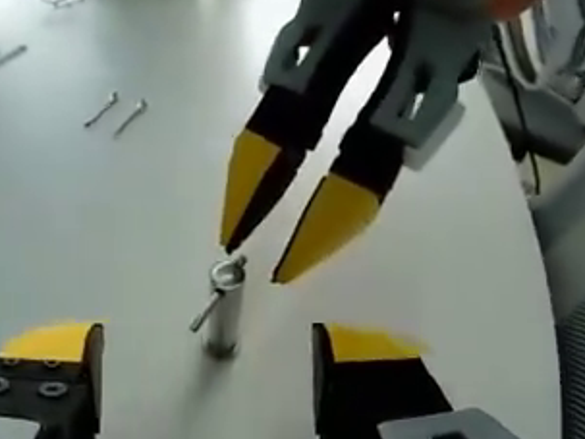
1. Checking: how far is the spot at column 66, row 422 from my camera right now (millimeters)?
Approximately 64 mm.
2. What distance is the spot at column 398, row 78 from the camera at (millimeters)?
Close to 150 mm.
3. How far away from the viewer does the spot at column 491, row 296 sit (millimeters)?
Depth: 247 mm.
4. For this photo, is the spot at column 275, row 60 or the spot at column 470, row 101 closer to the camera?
That's the spot at column 275, row 60.
